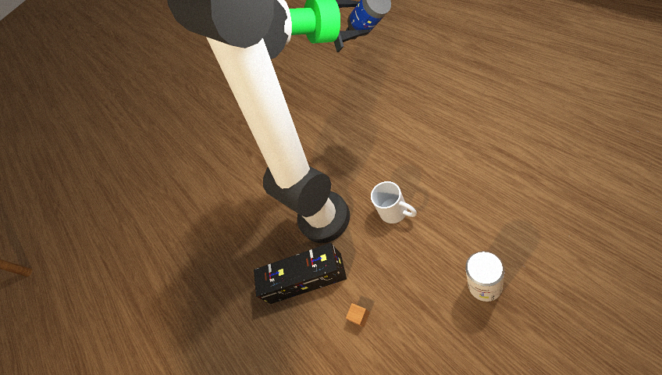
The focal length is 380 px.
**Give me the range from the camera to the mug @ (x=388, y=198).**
0.946 m.

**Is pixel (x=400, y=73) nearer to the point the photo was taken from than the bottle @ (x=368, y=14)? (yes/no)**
No.

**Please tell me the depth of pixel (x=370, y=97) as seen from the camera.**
1.146 m.

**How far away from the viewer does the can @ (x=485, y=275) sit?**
0.678 m.

